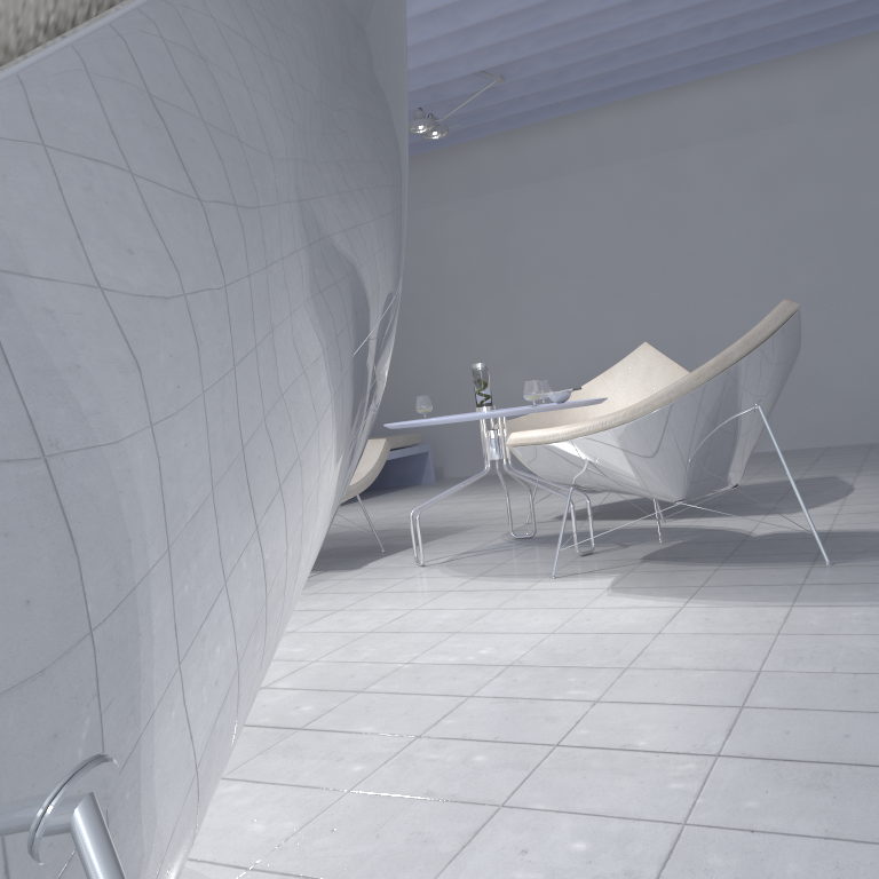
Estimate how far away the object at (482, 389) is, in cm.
383.7
